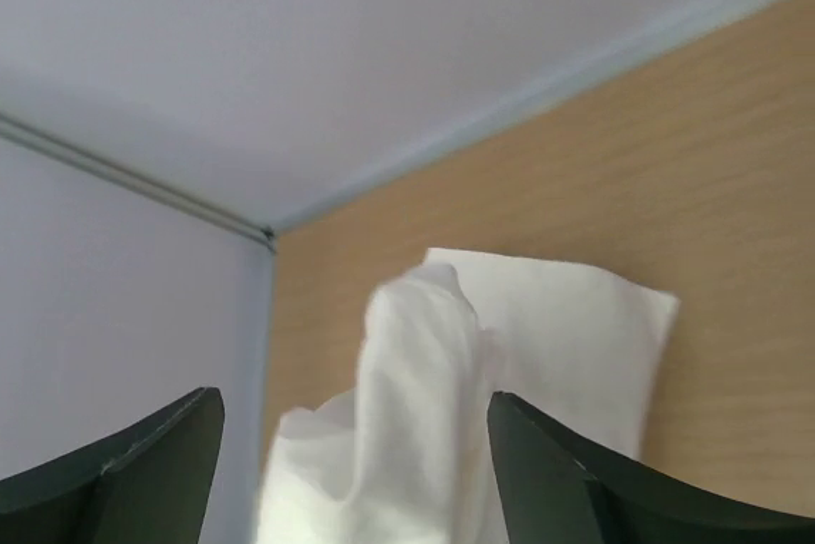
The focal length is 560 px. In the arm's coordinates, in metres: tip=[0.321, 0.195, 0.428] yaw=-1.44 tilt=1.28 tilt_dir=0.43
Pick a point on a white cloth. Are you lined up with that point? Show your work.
White cloth: at (548, 322)
Where the gripper would land if it went straight down: (725, 469)
Offset right in the image ≈ -0.107 m
Offset up in the image ≈ 0.131 m
Image right, in the arm's axes = (cos(yaw), sin(yaw)) = (cos(-1.44), sin(-1.44)) = (0.130, -0.991)
Image up, in the arm's axes = (-sin(yaw), cos(yaw)) = (0.991, 0.130)
Move = offset right × image right + offset up × image up = -0.107 × (0.130, -0.991) + 0.131 × (0.991, 0.130) = (0.116, 0.123) m
Target = tip + move = (0.321, 0.195) + (0.116, 0.123) = (0.437, 0.318) m
Length of the move = √(0.116² + 0.123²) = 0.169 m
Lined up (within 0.02 m)? 0.169 ≥ 0.02, so no
